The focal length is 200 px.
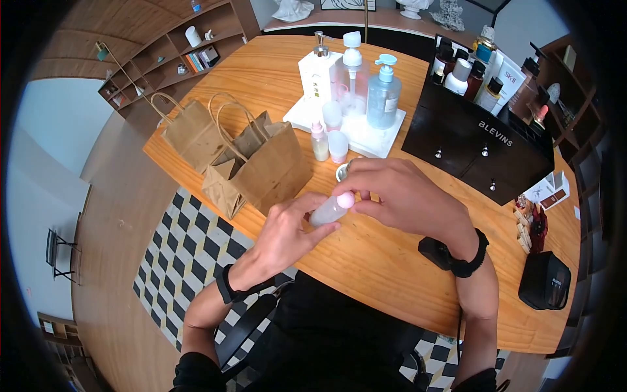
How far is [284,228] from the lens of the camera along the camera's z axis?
248 mm

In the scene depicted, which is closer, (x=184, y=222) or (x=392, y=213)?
(x=392, y=213)

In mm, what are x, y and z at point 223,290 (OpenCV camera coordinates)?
(-131, 142, 256)

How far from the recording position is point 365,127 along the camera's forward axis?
1.380 ft

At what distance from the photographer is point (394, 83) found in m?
0.318

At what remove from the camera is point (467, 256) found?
0.172 metres

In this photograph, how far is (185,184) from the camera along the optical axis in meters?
0.461

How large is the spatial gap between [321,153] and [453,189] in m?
0.292

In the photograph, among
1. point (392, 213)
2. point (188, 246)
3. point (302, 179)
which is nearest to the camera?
point (392, 213)

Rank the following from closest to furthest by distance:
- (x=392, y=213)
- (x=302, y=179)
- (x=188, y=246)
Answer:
(x=392, y=213), (x=302, y=179), (x=188, y=246)

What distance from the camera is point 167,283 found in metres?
1.101

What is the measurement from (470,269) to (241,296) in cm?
32.5

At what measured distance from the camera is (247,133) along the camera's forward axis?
0.285m

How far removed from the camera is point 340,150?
37.9cm

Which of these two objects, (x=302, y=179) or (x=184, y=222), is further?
(x=184, y=222)

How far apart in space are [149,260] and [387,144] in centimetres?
181.0

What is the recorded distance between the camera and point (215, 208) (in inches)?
15.88

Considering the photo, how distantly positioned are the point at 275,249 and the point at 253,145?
0.544 feet

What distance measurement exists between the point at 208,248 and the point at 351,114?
1.187 m

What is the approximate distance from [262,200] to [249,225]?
9.1cm

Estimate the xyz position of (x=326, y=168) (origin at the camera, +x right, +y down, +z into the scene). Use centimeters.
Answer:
(3.1, -5.7, 41.1)

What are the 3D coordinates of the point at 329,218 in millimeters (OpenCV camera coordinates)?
(27, 32, 283)
